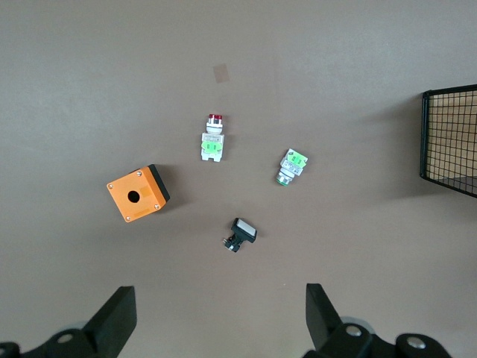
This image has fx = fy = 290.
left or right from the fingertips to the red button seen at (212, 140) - left
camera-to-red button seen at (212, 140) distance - 511 millimeters
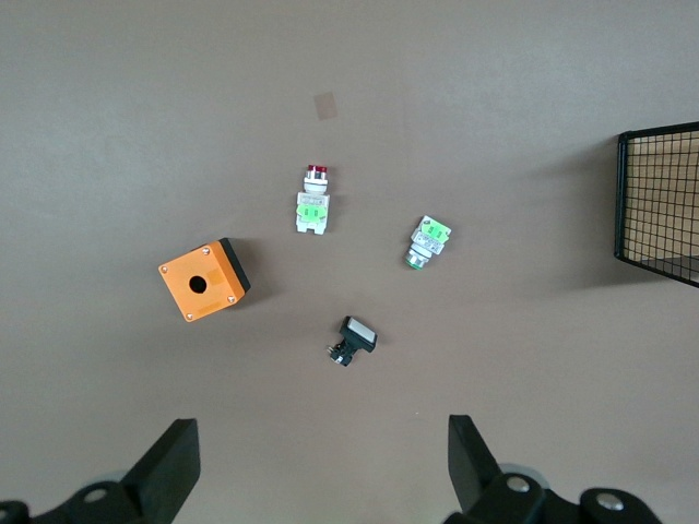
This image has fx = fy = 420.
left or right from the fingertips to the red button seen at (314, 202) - left
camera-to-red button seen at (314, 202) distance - 514 millimeters
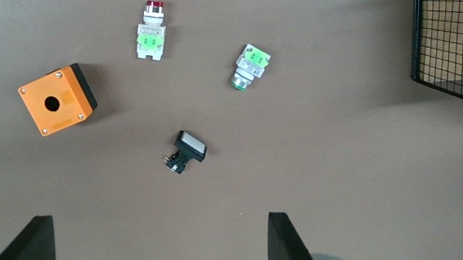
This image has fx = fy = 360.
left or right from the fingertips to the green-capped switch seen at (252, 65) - right
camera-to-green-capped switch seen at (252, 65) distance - 513 millimeters
